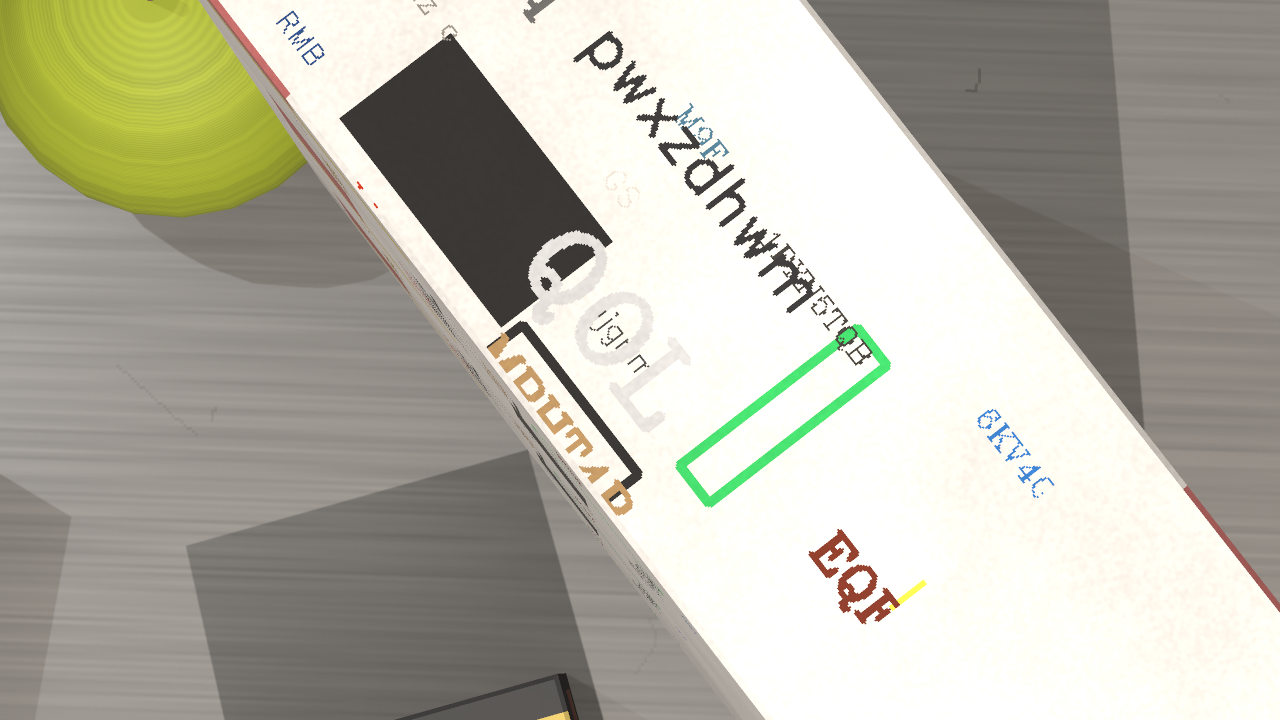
Between the spot at pixel (1197, 306) and the spot at pixel (516, 326), the one lying at greater depth is the spot at pixel (1197, 306).
Of the spot at pixel (758, 541) and the spot at pixel (106, 166), the more remote from the camera is the spot at pixel (106, 166).
From the viewpoint of this photo, the spot at pixel (51, 142) is 71.0 cm away.
The camera is separated from the spot at pixel (1252, 554) by 75.2 cm.
Relative to the camera, the spot at pixel (57, 122) sits at a depth of 70.5 cm.
